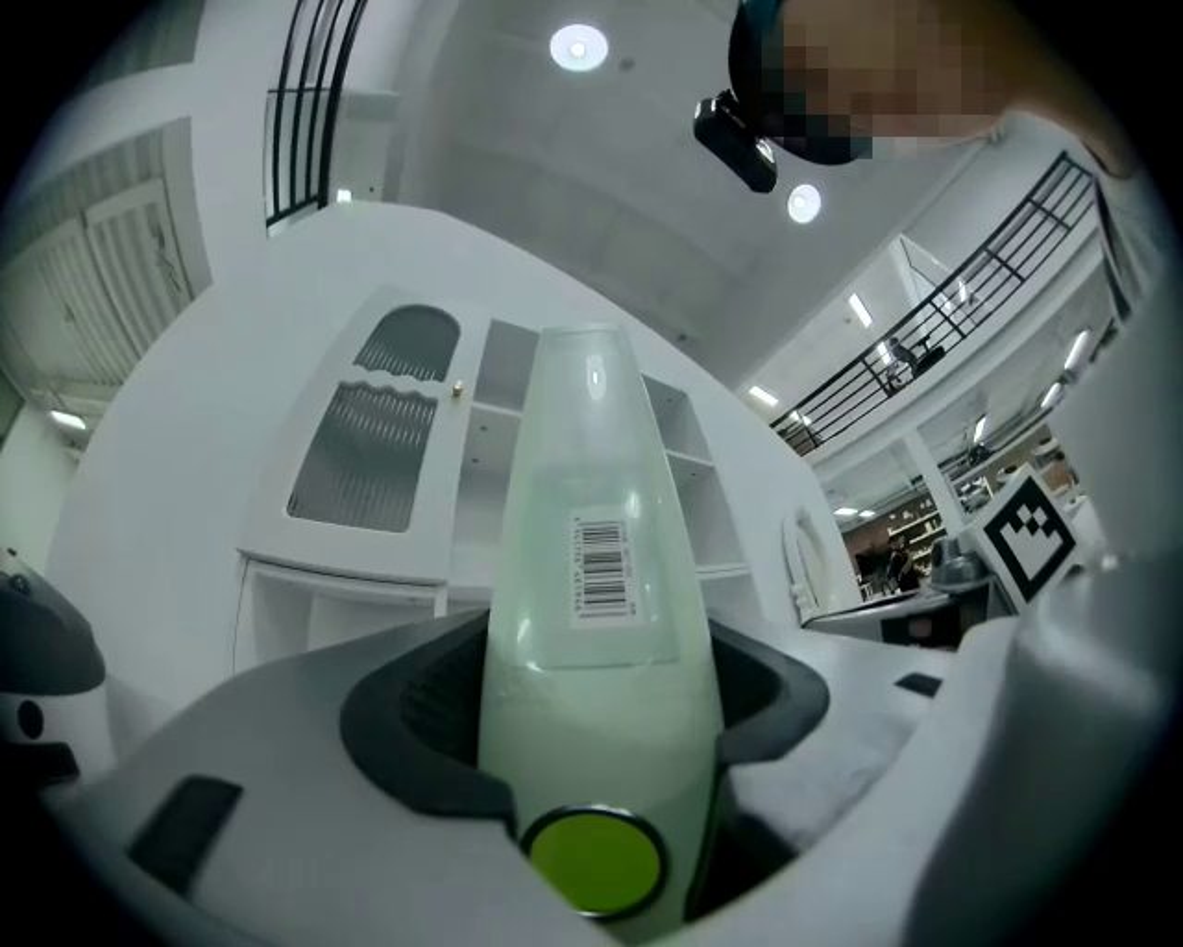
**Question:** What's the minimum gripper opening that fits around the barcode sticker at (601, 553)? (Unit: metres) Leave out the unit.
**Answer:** 0.020

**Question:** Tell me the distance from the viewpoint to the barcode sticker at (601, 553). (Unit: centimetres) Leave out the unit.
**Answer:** 9.4

